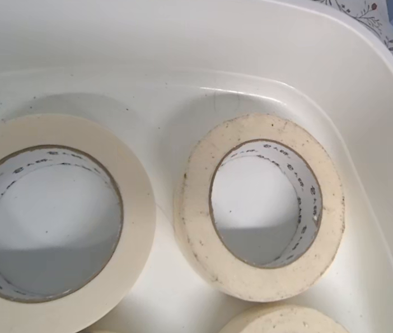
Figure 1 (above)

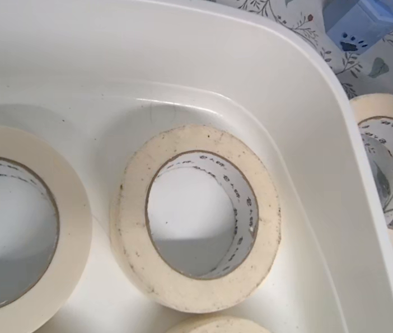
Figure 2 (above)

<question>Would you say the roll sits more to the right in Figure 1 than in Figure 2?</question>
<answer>Yes</answer>
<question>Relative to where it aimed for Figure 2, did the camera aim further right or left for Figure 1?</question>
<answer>Left</answer>
